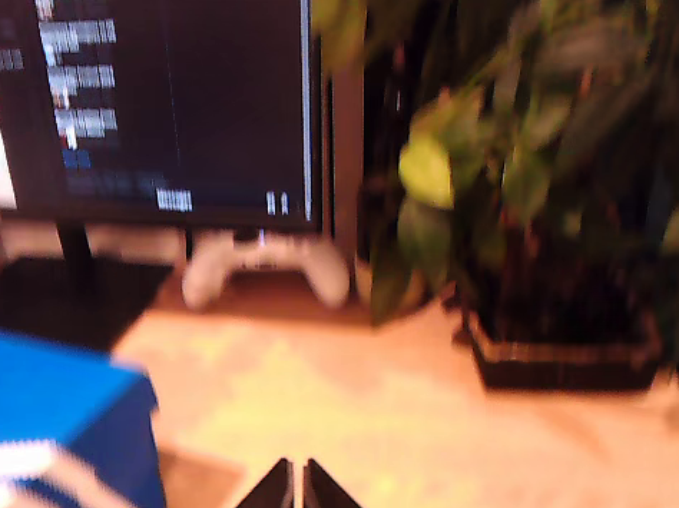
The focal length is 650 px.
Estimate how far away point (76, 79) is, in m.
0.460
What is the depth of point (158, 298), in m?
0.640
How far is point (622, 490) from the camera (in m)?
0.406
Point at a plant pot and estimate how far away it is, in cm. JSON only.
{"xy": [565, 352], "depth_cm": 45.8}
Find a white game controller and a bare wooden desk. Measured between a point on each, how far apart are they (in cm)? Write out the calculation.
White game controller: at (311, 262), depth ≈ 61.0 cm
Bare wooden desk: at (507, 468), depth ≈ 42.5 cm
Gap across the image ≈ 19.7 cm
Depth gap = 61.0 - 42.5 = 18.5 cm
Total distance = sqrt(gap across the image^2 + depth gap^2) = sqrt(19.7^2 + 18.5^2) = 27.0 cm
